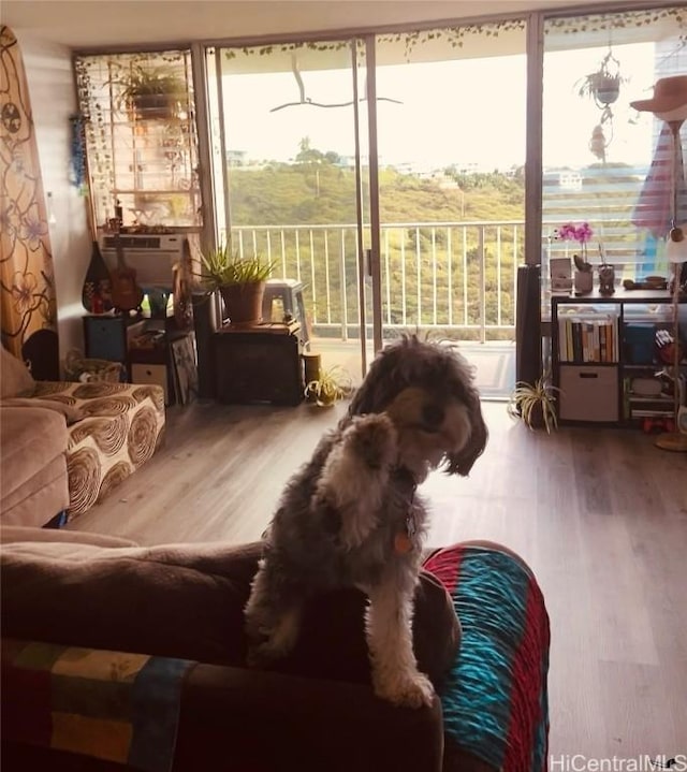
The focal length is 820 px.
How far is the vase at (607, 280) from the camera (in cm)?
445.3
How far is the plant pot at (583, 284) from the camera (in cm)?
451.6
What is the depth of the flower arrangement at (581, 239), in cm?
456.2
